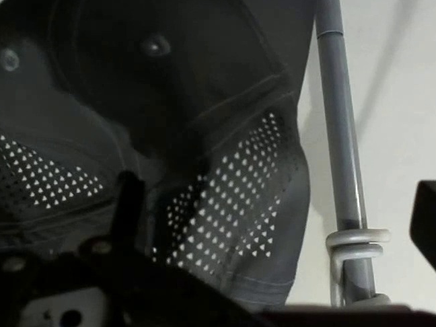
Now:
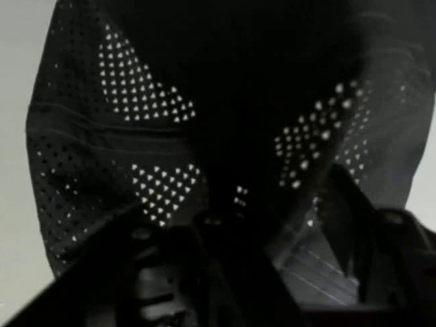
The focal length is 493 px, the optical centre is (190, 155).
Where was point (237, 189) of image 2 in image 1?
[149, 249]
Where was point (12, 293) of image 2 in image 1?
out of view
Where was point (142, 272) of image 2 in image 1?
on the gripper
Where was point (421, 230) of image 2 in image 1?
on the gripper
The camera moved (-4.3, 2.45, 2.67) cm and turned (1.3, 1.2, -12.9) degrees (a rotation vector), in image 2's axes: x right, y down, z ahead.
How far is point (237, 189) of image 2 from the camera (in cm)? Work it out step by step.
In image 1: (149, 249)
Lens distortion: small
Without the rotation = (149, 249) rotated by (-1.3, -1.2, 12.9) degrees = (117, 248)
Disparity in x = 117 - 237 = -120 px
Pixels from centre = 117 - 190 = -73 px
Depth = (focal length * move right - pixels from centre * move ahead) / disparity = (493 * (-4.3) - (-73) * 2.67) / (-120) = (-2119.9 - (-194.91)) / (-120) = -1924.99 / (-120) = 16.0 cm
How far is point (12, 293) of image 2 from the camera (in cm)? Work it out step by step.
In image 1: out of view, so can't triangulate
Depth ~ 63.5 cm
